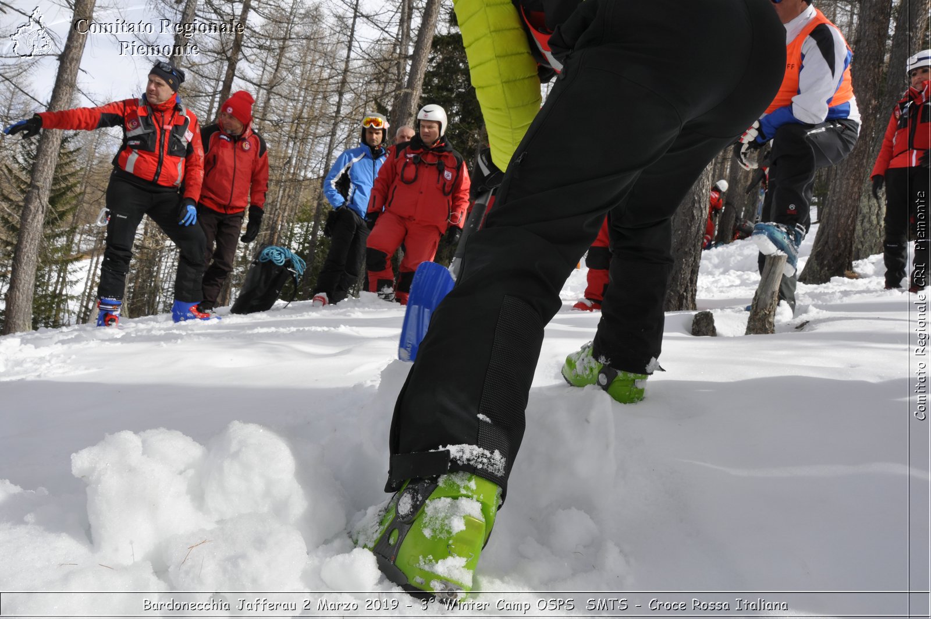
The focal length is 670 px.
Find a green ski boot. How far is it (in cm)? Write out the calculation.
Position in the image: (437, 533)
Opposite edges: (400, 584), (478, 476)
Apparent size = sqrt((478 - 400)**2 + (584 - 476)**2) = 133 px
Actual size ~ 22.0 cm
Depth = focal length * actual size / apparent size = 670 * 22.0 / 133 = 110.8 cm
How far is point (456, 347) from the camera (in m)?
1.19
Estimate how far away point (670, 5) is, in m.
1.27
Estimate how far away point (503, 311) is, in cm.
121.1
